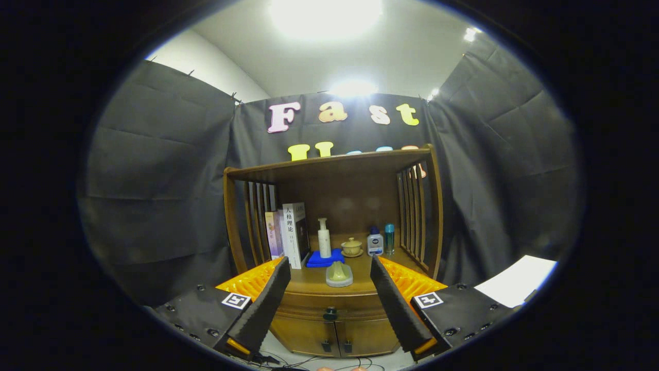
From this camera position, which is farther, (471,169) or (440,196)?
(471,169)

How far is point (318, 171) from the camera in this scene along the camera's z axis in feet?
1.72

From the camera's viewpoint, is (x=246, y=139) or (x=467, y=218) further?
(x=246, y=139)

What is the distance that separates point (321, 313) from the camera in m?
0.35

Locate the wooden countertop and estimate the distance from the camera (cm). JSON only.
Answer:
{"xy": [314, 284], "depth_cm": 41.7}

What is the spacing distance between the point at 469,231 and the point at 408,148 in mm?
938

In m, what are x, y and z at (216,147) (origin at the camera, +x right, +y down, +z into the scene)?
(-0.881, -0.390, 1.003)

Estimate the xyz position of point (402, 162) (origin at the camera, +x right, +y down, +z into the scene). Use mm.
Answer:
(198, -100, 450)

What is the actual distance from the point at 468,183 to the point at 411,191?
0.77 meters

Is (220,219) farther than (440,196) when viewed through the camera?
Yes

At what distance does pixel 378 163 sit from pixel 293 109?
130.4cm

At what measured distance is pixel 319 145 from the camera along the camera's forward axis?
128.0 centimetres

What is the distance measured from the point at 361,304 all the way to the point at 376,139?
1.33 meters

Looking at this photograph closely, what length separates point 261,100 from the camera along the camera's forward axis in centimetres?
135.3

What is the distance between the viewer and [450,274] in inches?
34.34

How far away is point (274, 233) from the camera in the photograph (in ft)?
1.73

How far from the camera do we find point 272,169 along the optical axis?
0.42 metres

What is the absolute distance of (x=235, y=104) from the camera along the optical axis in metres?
1.32

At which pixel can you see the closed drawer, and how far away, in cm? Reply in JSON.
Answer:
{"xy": [329, 305], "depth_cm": 34.5}
